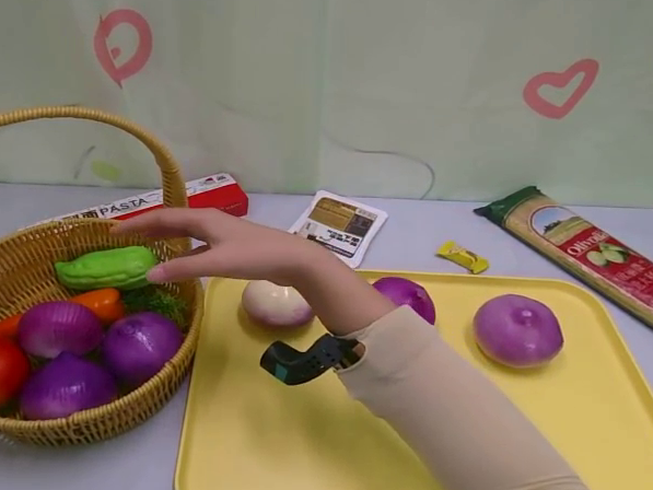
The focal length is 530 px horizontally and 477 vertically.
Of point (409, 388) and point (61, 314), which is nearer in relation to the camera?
point (409, 388)

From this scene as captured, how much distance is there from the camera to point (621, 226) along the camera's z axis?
2.521ft

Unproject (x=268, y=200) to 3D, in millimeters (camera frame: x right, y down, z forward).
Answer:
(-78, -67, 710)

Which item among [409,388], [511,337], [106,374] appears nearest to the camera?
[409,388]

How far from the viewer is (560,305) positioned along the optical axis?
62.0cm

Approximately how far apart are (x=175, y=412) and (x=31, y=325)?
15.5 centimetres

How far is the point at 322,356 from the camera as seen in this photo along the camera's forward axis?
0.394m

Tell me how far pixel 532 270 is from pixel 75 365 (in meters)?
0.508

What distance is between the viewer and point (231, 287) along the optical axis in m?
0.578

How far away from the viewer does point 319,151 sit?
67.5cm

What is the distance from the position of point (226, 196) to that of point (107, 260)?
0.193 metres

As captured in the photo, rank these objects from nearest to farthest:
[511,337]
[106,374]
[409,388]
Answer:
[409,388] → [106,374] → [511,337]

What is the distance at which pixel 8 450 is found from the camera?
432 mm

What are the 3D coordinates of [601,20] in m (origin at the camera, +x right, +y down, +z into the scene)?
(0.282, -0.261, 0.606)

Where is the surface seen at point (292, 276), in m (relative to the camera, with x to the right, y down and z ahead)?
(-0.025, 0.025, 0.386)

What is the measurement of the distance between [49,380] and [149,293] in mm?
157

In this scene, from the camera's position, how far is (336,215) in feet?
2.283

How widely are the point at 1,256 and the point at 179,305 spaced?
0.195 m

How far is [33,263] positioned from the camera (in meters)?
0.545

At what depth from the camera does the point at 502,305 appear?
1.821ft

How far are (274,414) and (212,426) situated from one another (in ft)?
0.189

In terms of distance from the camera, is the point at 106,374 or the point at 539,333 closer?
the point at 106,374

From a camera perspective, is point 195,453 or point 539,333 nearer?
point 195,453
